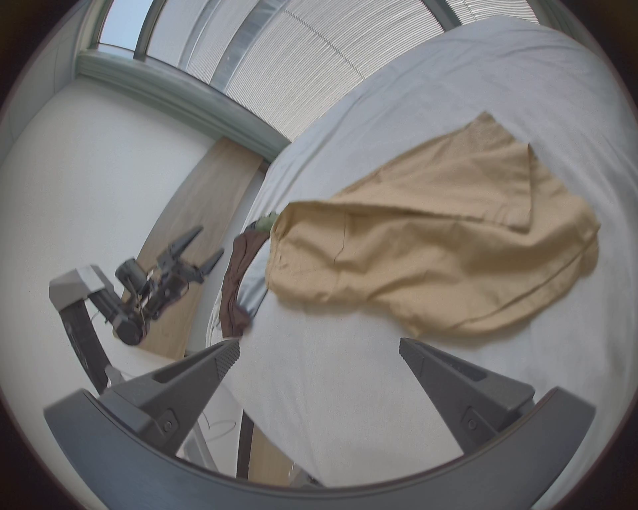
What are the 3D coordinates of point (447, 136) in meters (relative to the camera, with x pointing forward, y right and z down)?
(0.185, 0.192, -0.175)

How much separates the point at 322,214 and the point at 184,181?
108.1 cm

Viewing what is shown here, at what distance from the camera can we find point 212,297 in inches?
33.30

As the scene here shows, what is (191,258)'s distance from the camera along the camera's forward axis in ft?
2.665

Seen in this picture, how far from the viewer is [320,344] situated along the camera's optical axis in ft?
0.794

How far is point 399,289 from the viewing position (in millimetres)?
171

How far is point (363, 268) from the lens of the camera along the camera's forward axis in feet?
0.707

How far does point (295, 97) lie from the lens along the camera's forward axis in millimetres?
924

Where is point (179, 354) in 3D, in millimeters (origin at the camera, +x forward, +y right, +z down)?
(649, -706, 508)

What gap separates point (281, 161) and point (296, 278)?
1.009 meters

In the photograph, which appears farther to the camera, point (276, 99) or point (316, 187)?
point (276, 99)

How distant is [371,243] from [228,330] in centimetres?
46.8

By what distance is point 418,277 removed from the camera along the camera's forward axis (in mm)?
158

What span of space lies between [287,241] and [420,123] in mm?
369

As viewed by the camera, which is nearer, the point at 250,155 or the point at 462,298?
the point at 462,298

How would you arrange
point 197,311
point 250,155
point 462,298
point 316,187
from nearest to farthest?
point 462,298 → point 316,187 → point 197,311 → point 250,155

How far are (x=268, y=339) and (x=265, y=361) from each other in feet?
0.162

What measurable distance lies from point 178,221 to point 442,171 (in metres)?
1.142

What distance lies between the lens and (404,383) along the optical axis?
13.7 centimetres

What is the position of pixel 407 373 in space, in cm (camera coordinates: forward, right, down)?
(14.0, 9.0, 12.0)

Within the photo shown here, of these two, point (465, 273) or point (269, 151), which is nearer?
point (465, 273)

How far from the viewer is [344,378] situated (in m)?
0.187

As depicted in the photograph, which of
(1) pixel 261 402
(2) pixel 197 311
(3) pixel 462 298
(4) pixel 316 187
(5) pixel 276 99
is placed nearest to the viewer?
(3) pixel 462 298
